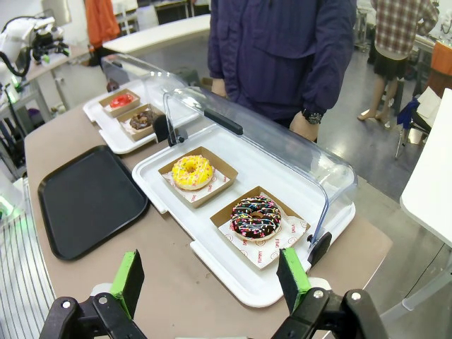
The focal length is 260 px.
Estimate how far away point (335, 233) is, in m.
0.433
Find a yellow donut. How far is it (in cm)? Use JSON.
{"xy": [192, 172], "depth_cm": 56.5}
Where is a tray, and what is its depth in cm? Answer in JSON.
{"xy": [90, 198], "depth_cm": 57.6}
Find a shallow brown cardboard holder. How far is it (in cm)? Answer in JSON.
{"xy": [220, 165], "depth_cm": 59.5}
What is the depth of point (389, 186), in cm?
165.9
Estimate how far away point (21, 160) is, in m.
2.090
